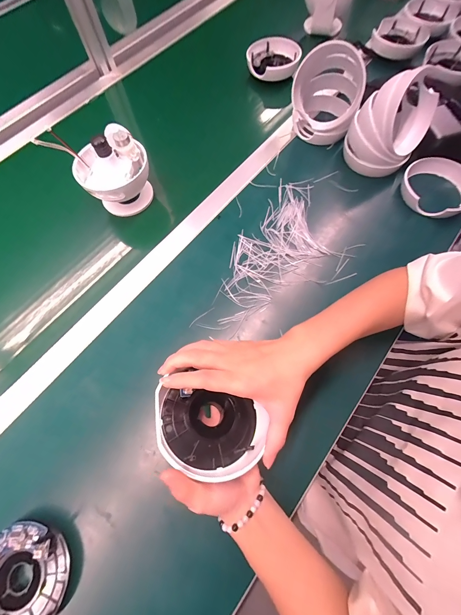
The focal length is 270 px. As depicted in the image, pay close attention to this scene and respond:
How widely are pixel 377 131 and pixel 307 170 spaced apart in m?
0.134

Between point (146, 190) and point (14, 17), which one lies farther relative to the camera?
point (14, 17)

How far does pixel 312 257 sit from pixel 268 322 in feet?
0.450

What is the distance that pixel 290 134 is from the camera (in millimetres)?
553

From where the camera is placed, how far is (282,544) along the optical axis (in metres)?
0.257

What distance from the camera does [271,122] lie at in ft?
2.375

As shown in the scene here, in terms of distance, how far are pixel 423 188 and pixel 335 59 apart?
0.933 feet

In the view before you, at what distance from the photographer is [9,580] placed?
0.930ft

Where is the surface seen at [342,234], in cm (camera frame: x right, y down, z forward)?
(19.0, -12.3, 44.9)

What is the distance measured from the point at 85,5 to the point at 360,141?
625 mm

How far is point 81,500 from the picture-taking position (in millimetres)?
323

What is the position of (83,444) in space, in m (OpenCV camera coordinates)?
(-0.192, 0.180, 0.347)

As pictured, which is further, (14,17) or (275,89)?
(14,17)

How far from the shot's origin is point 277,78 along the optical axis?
0.604m

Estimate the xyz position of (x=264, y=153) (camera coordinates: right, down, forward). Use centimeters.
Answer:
(7.1, -31.5, 54.4)

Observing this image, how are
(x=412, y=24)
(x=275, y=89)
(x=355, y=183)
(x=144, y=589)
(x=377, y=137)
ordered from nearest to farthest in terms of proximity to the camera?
(x=144, y=589) < (x=377, y=137) < (x=355, y=183) < (x=275, y=89) < (x=412, y=24)

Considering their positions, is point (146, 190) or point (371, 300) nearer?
point (371, 300)

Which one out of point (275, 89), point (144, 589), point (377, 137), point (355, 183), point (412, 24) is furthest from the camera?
point (412, 24)

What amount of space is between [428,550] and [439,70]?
89.0 cm

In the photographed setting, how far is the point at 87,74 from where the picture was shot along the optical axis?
26.23 inches

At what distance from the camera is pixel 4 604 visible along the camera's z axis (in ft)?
0.899

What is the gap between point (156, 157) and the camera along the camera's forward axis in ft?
3.311

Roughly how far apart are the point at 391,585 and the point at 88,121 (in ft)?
3.395
